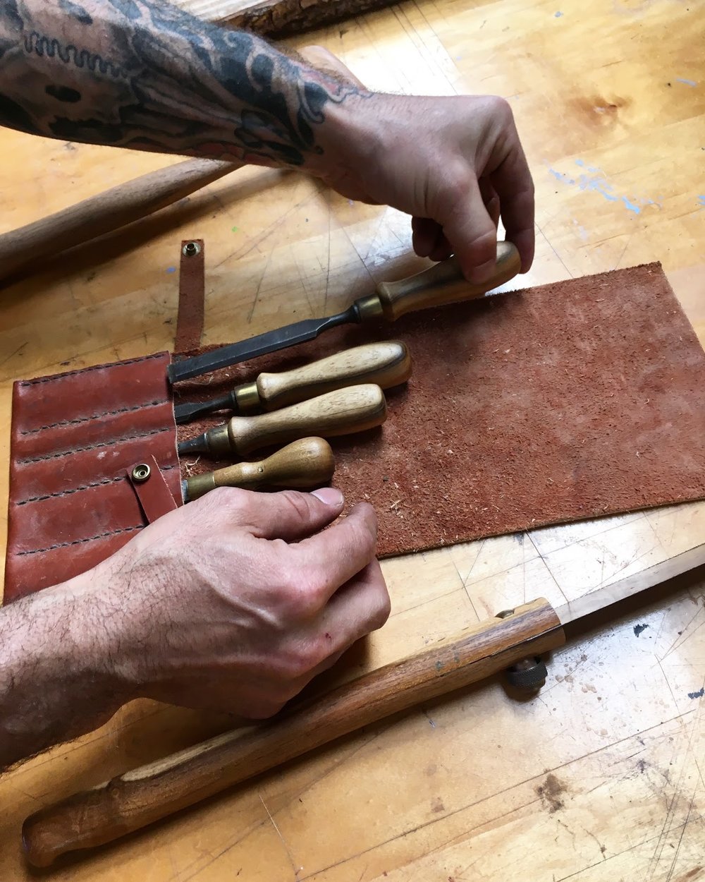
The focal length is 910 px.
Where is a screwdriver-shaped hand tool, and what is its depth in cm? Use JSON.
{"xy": [362, 310], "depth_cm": 63.2}
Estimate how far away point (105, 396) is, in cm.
64.1
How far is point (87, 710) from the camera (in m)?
0.51
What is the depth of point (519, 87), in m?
0.76
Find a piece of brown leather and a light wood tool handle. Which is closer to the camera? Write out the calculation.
Piece of brown leather: pixel (190, 298), depth ≈ 69.7 cm
Light wood tool handle: pixel (286, 736), depth ≈ 52.0 cm
Comparison: 52.0 < 69.7
Answer: light wood tool handle
